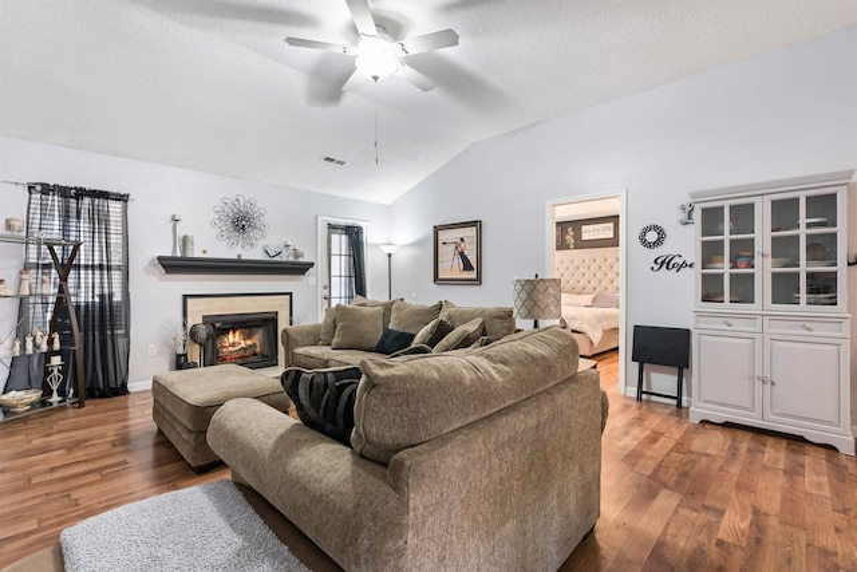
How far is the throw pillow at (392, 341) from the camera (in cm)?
366.4
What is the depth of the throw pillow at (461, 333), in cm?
255.3
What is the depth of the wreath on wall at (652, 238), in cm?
375.4
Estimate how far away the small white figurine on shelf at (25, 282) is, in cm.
340.8
